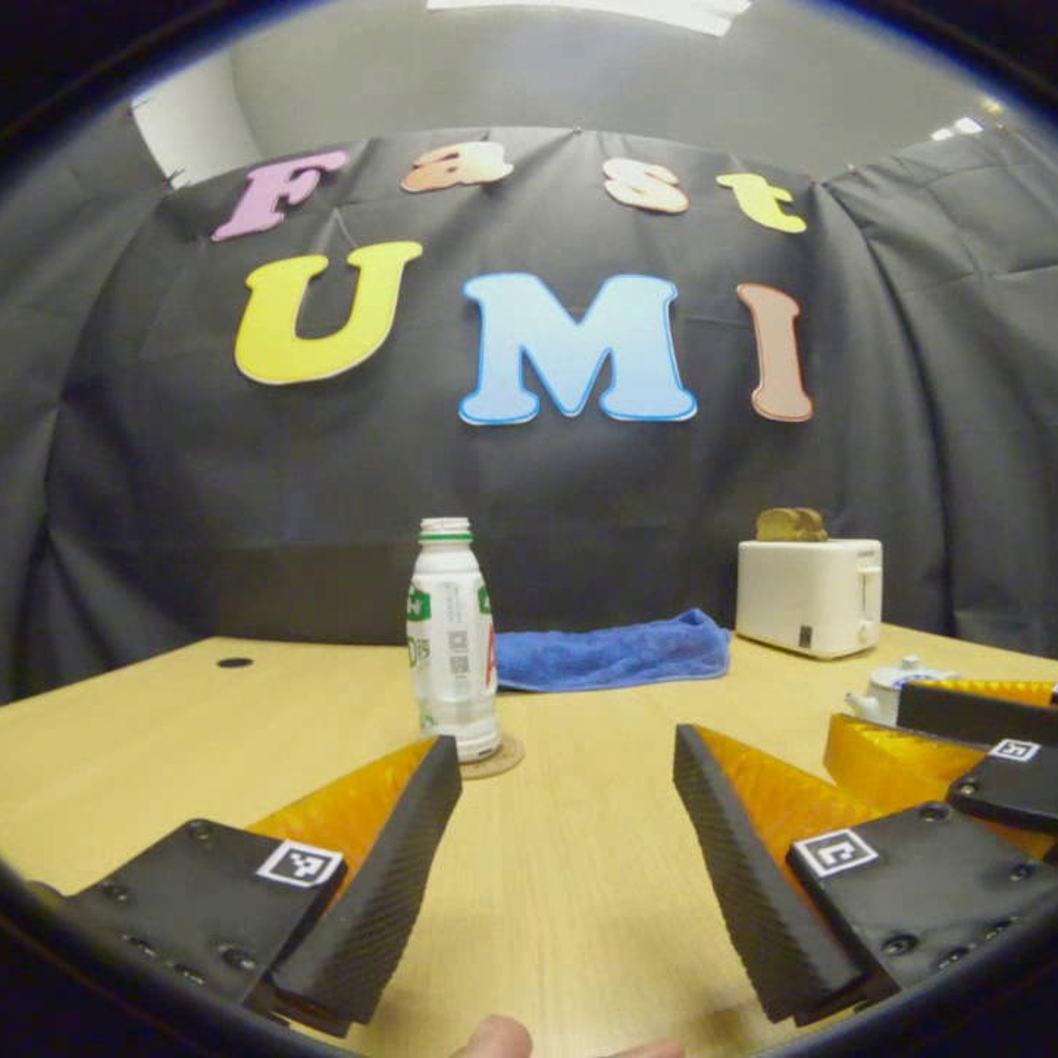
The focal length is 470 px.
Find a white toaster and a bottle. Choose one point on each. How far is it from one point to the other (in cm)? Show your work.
White toaster: pixel (807, 578), depth ≈ 54.2 cm
Bottle: pixel (448, 604), depth ≈ 32.0 cm
Gap in the image plane ≈ 40.1 cm
Depth gap = 54.2 - 32.0 = 22.2 cm
Total distance = √(gap in the image plane² + depth gap²) = √(40.1² + 22.2²) = 45.8 cm
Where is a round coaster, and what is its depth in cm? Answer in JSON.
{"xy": [473, 769], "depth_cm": 31.2}
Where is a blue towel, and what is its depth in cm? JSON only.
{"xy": [657, 651], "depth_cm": 55.2}
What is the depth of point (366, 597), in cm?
68.0
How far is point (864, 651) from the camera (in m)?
0.517
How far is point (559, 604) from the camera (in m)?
0.695
